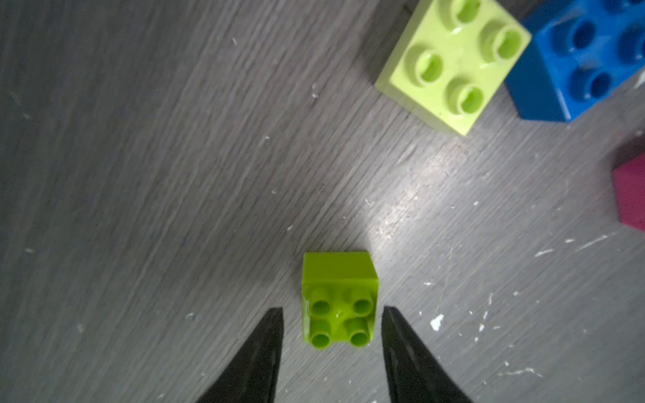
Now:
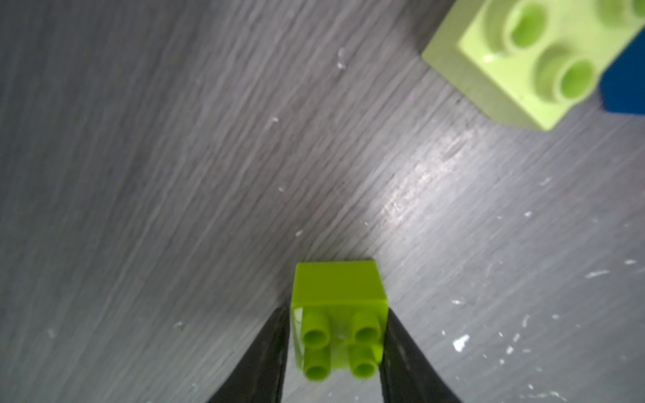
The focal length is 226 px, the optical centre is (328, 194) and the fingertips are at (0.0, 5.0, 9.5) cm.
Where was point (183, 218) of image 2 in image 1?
[196, 219]
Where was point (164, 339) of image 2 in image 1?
[177, 330]
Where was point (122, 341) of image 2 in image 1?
[141, 334]
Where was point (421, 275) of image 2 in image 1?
[395, 260]
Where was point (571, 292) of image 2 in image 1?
[525, 270]
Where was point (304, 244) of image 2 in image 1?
[295, 237]
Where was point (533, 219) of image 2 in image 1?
[481, 207]
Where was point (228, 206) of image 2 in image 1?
[231, 207]
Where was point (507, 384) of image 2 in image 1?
[484, 362]
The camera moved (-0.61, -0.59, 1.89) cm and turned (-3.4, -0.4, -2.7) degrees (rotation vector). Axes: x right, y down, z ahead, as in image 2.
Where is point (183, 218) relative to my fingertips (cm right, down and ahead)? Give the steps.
In image 1: (196, 219)
Lens distortion: small
With the camera's turn undone = (196, 219) rotated by (3.4, 0.4, 2.7) degrees = (198, 199)
Shift in y = 199 - 218 = -19 px
Pixels from centre = 199 - 194 = 5 px
Depth = (focal length * move down - pixels from centre * move ahead) / shift = (226 * (-0.59) - 5 * 1.89) / (-19) = (-133.34 - 9.45) / (-19) = -142.79 / (-19) = 7.5 cm
Right of the camera = (x - centre x) * depth / focal length = (183 - 328) * 7.5 / 226 = -4.8 cm
Down from the camera = (y - centre y) * depth / focal length = (218 - 194) * 7.5 / 226 = 0.8 cm
From the fingertips = (right, down, depth) - fingertips = (-4.8, 0.8, 7.5) - (0.0, 5.0, 9.5) = (-4.8, -4.2, -2.0) cm
Between the fingers? no
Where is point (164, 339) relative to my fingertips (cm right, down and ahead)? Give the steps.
In image 1: (177, 330)
Lens distortion: small
With the camera's turn undone = (177, 330) rotated by (3.4, 0.4, 2.7) degrees = (178, 305)
Shift in y = 305 - 339 = -34 px
Pixels from centre = 305 - 194 = 111 px
Depth = (focal length * move down - pixels from centre * move ahead) / shift = (226 * (-0.59) - 111 * 1.89) / (-34) = (-133.34 - 209.79) / (-34) = -343.13 / (-34) = 10.1 cm
Right of the camera: about -7.4 cm
Down from the camera: about 6.1 cm
From the fingertips = (right, down, depth) - fingertips = (-7.4, 6.1, 10.1) - (0.0, 5.0, 9.5) = (-7.4, 1.1, 0.6) cm
Between the fingers? no
